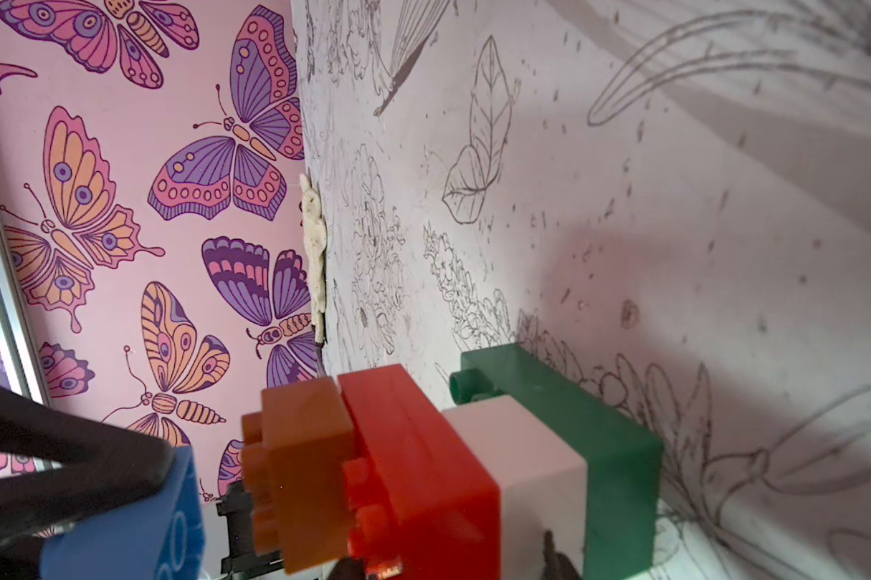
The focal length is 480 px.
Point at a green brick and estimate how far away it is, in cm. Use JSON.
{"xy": [601, 454], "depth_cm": 9.7}
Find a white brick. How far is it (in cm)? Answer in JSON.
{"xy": [527, 462], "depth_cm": 9.5}
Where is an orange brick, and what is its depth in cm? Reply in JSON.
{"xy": [300, 476], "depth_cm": 10.7}
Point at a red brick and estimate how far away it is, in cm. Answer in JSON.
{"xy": [422, 484], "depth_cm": 9.0}
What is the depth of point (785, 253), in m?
0.074
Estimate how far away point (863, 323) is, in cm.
6.5
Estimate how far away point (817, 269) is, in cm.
6.9
